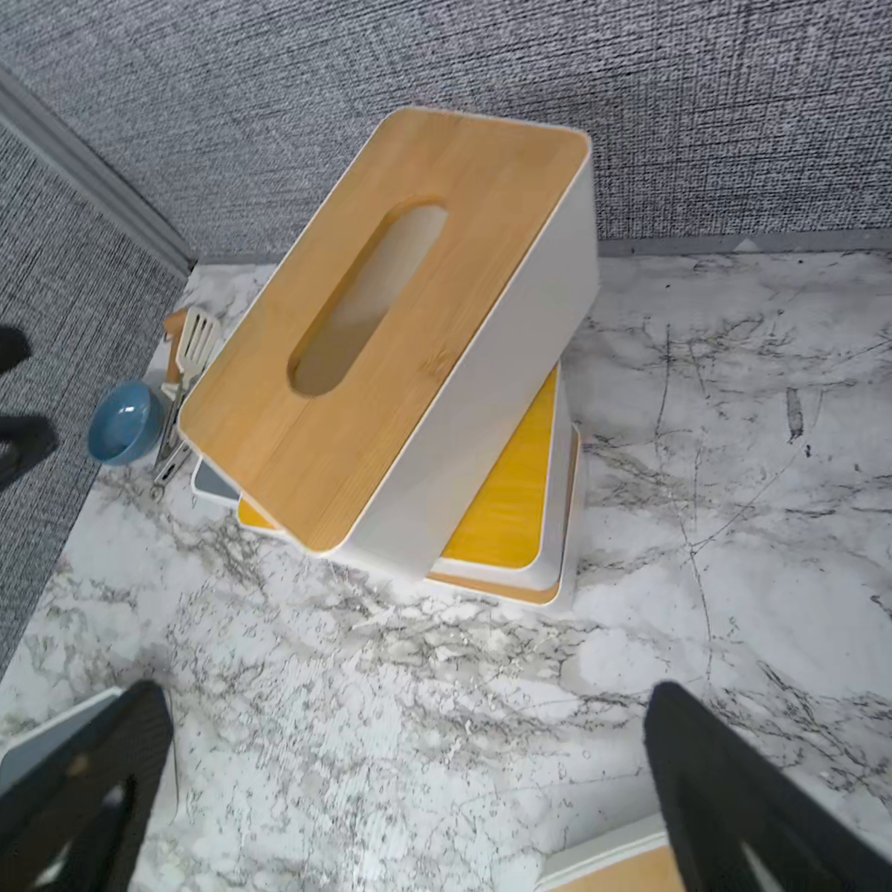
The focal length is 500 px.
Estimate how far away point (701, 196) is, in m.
0.45
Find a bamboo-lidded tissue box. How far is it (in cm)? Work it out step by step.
Position in the image: (355, 406)
Edges: (279, 527), (554, 126)
Span in the image = sqrt((554 - 279)**2 + (527 - 126)**2) = 486 px
Real span ~ 21.1 cm
Distance = focal length * real span / span in the image = 500 * 21.1 / 486 = 21.7 cm
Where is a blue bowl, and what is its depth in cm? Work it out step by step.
Position in the image: (127, 419)
Edges: (107, 465), (146, 386)
Span in the image = sqrt((146 - 107)**2 + (465 - 386)**2) = 88 px
Real span ~ 11.8 cm
Distance = focal length * real span / span in the image = 500 * 11.8 / 88 = 67.0 cm
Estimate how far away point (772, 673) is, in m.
0.35
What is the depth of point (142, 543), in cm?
64.8
